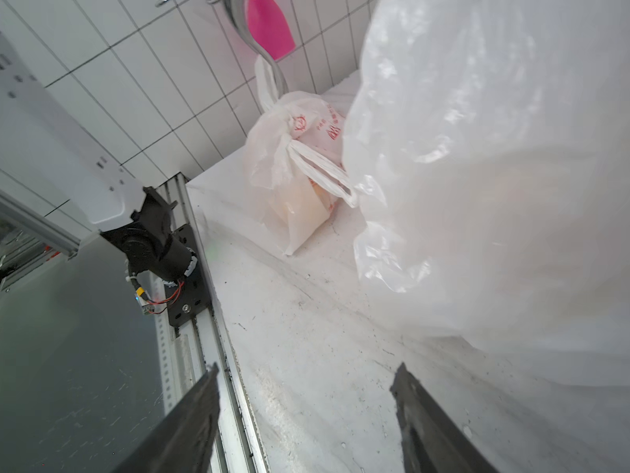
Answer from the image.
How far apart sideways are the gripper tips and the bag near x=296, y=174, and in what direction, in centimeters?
1.9 cm left.
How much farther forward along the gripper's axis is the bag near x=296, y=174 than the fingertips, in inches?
11.2 in.
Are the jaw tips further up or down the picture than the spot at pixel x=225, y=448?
Up.
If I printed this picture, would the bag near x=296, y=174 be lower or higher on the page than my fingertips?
Higher.
